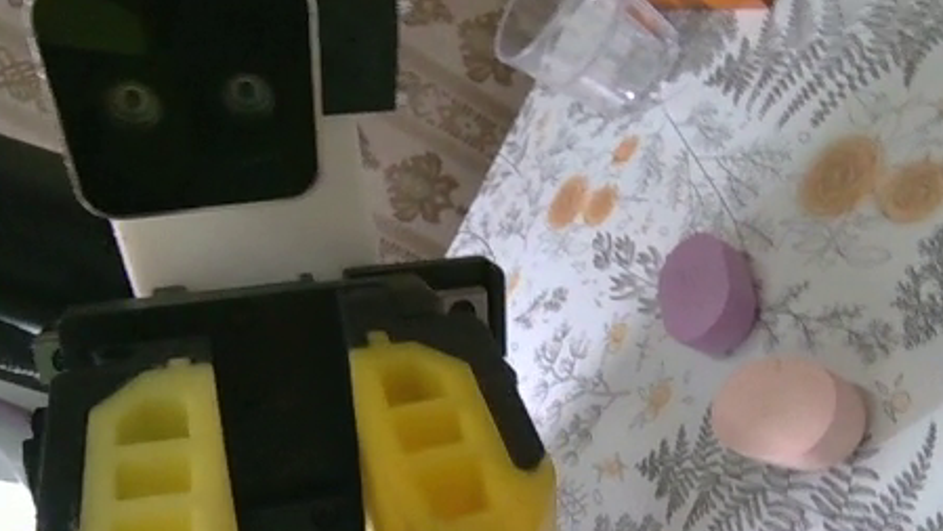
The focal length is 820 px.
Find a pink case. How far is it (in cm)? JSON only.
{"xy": [790, 416], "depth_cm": 30.9}
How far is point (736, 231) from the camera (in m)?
0.41
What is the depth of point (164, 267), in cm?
16.2
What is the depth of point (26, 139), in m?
0.64
